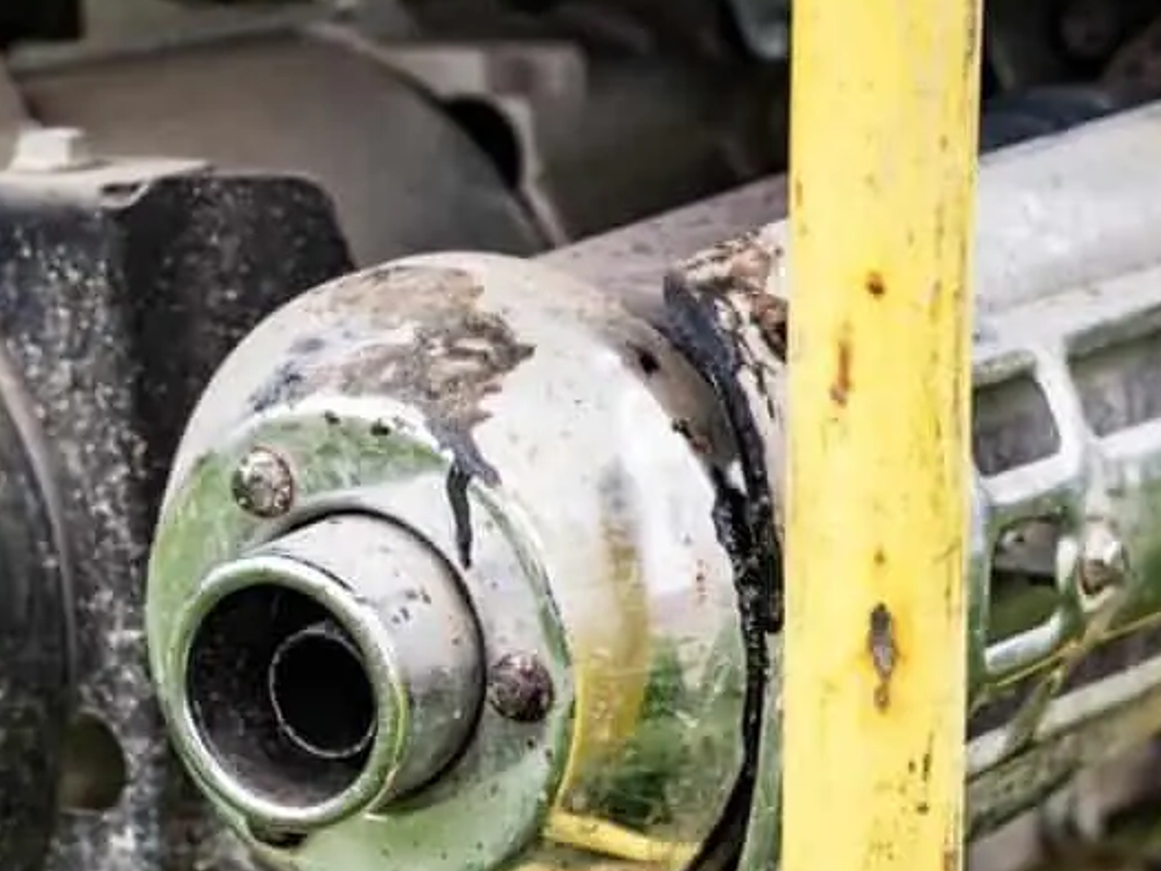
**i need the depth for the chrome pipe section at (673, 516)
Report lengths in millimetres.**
1014 mm

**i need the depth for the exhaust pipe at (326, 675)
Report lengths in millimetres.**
1044 mm

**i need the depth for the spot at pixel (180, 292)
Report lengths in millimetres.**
1117 mm

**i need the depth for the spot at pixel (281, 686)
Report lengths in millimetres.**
1037 mm

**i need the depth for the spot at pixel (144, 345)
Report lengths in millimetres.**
1115 mm

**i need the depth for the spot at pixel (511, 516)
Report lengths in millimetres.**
1004 mm

